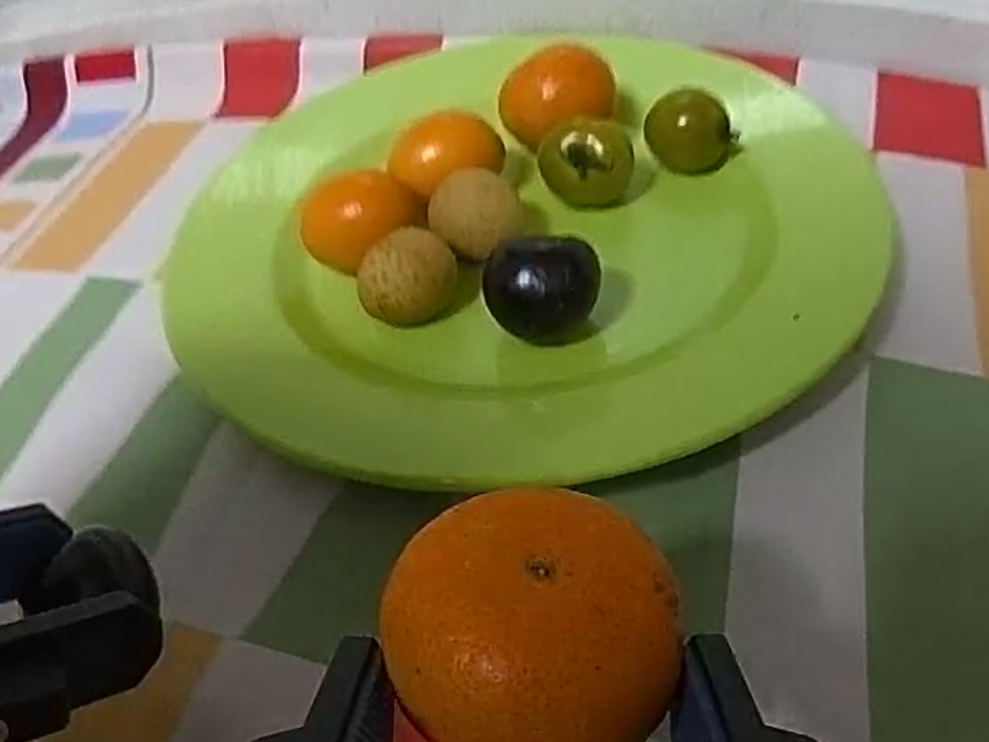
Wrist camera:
1. To get to the orange at (531, 612), what vertical direction in the photo does the dark purple fruit at (538, 285) need to move in?
Down.
2. For a robot that picked up the dark purple fruit at (538, 285), which way would it carry it to reach the green plate at (748, 272), left or right in the frame?
Right.
3. Is the green plate at (748, 272) down or up from the orange at (531, 612), going by the image?
Up.
